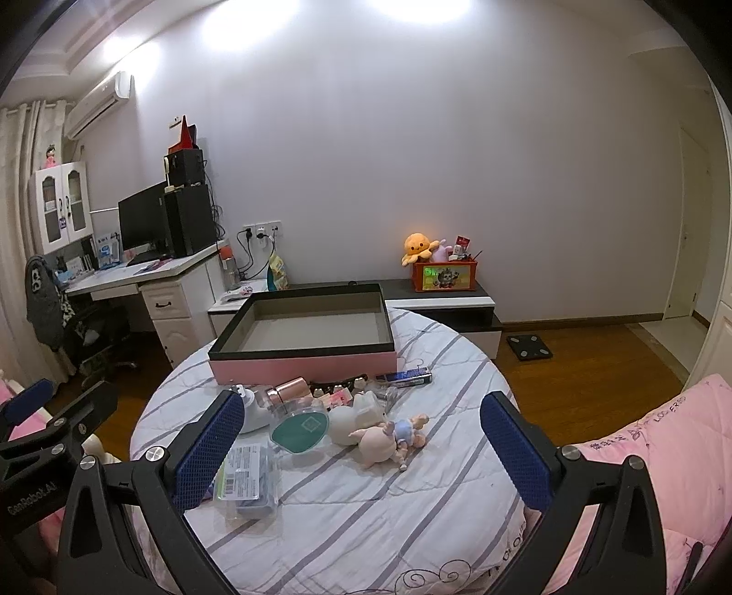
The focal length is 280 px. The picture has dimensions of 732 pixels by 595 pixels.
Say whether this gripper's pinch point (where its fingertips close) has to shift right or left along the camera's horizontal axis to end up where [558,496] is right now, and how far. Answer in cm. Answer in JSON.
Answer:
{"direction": "right", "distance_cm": 4.6}

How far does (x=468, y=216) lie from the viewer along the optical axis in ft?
4.792

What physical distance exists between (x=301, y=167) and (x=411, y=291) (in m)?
0.913

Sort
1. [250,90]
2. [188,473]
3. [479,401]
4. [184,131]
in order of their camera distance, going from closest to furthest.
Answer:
[188,473] → [479,401] → [184,131] → [250,90]

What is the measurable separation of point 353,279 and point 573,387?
4.705 feet

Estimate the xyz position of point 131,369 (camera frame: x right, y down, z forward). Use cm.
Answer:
(-171.5, 41.4, 156.5)

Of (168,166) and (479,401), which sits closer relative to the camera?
(479,401)

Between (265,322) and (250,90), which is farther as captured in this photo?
(250,90)

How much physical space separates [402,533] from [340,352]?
0.801 feet

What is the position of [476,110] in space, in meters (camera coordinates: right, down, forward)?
(0.646, -1.139, 1.180)

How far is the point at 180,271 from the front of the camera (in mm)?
1130

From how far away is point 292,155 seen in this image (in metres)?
1.353

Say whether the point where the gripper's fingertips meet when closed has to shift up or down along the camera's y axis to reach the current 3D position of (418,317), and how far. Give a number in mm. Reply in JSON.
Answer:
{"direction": "up", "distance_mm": 29}

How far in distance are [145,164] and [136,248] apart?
62.1 centimetres

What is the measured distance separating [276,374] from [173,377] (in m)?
0.216

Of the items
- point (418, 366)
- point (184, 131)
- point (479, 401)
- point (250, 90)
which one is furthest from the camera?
point (250, 90)

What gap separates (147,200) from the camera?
129.1 cm

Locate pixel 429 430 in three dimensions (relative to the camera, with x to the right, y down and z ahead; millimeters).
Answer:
(82, 138, 308)

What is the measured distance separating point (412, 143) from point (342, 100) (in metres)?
0.457

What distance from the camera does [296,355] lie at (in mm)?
383

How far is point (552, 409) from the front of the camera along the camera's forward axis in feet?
3.578

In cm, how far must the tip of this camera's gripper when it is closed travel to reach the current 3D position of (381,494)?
17.9

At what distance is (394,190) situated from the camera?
1427mm

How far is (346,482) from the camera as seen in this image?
0.832ft

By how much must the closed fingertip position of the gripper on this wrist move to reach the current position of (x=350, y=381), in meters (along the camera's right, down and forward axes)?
(-0.014, 0.051, 0.231)

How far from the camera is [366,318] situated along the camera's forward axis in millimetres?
566

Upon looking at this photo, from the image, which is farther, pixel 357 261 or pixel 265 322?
pixel 357 261
